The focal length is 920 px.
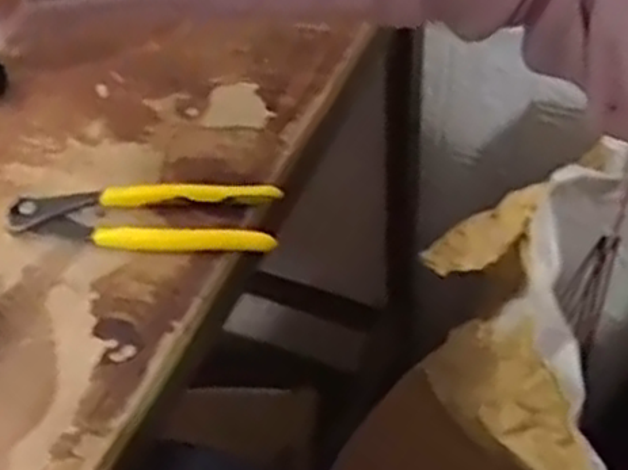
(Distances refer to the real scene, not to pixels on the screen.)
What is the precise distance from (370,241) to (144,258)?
24.71 inches

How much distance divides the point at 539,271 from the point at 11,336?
322 mm

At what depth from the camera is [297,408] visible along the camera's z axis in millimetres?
1296

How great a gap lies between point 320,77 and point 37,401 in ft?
0.893

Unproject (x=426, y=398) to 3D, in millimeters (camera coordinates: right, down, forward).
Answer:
(86, 125, 719)

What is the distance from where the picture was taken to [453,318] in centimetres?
107.8

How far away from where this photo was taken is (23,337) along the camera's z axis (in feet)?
1.687

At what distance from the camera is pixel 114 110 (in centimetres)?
61.9

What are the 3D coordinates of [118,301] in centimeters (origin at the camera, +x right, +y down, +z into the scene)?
(-11.1, 3.8, 52.2)

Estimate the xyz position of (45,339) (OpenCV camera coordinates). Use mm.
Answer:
(-150, 58, 511)

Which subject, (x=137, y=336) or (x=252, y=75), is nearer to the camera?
(x=137, y=336)

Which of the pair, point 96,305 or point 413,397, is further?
point 413,397

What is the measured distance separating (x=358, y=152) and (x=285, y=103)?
1.459 feet

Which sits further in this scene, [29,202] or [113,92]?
[113,92]

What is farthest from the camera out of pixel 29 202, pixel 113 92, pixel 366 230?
pixel 366 230

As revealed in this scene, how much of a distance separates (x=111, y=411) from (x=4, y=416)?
0.185 ft

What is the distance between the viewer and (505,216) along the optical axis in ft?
2.018

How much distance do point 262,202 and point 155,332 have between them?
10.2 cm

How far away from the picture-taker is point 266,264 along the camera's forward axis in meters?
1.213

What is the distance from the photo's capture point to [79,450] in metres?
0.465

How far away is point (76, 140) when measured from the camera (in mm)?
603

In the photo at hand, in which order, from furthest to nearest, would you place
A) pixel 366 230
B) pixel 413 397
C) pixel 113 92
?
1. pixel 366 230
2. pixel 413 397
3. pixel 113 92

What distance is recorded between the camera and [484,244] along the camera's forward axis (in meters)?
0.630
